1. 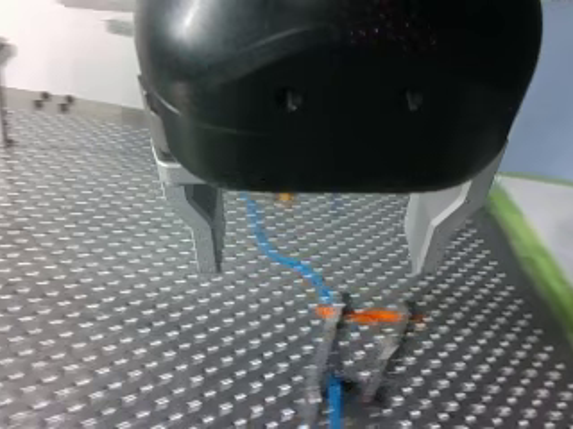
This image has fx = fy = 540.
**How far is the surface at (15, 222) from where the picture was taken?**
~0.467 m

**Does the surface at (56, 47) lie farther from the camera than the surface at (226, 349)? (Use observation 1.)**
yes

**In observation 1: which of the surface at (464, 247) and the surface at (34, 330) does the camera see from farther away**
the surface at (464, 247)

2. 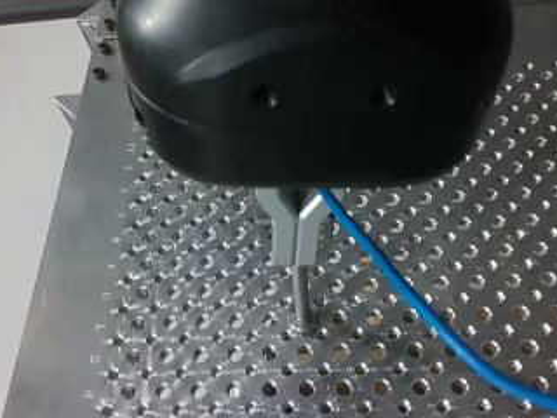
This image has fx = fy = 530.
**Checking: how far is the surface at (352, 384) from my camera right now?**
~0.285 m

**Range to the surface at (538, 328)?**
~0.295 m

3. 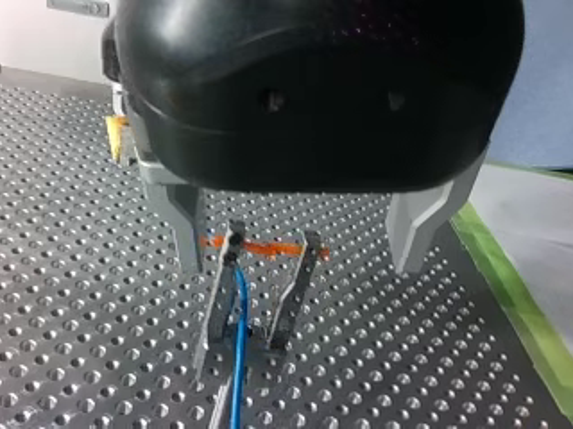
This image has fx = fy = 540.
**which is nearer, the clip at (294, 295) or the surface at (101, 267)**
the clip at (294, 295)

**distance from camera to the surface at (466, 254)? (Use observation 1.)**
~0.563 m

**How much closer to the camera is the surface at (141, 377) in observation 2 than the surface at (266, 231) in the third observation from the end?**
0.232 m

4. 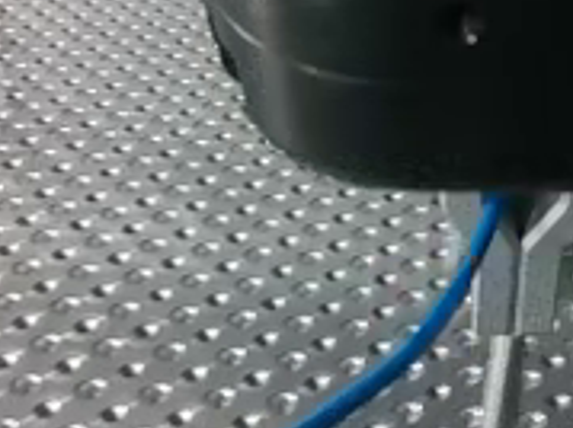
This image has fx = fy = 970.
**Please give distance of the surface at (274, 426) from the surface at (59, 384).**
~0.070 m

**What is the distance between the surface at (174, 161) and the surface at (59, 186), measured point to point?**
~0.049 m

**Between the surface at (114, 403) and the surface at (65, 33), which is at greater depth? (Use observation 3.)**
the surface at (65, 33)

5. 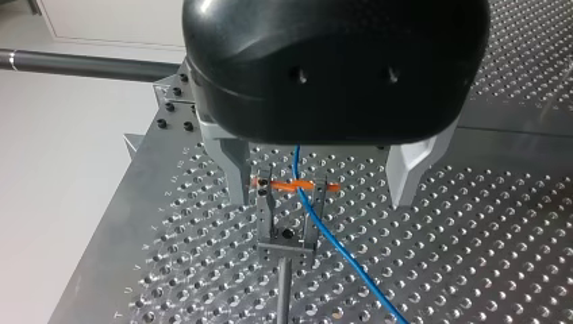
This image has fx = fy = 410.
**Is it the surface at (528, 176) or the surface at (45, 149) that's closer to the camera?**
the surface at (528, 176)

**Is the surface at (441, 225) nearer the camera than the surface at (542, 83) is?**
yes

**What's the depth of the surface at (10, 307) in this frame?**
~1.057 m

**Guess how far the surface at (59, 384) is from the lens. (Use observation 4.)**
~0.321 m

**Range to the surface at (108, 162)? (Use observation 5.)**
~1.400 m

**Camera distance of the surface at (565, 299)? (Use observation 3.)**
~0.518 m

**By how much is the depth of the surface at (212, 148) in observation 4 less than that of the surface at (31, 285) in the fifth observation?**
0.650 m

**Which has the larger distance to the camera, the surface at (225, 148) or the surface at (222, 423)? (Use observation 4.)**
the surface at (225, 148)

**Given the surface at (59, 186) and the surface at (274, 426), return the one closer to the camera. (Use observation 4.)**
the surface at (274, 426)

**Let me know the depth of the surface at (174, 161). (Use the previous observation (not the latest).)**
~0.440 m

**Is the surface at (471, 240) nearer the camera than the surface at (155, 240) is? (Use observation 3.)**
no

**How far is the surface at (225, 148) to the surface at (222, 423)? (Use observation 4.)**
~0.173 m

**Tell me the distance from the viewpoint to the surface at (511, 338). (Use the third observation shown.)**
~0.438 m

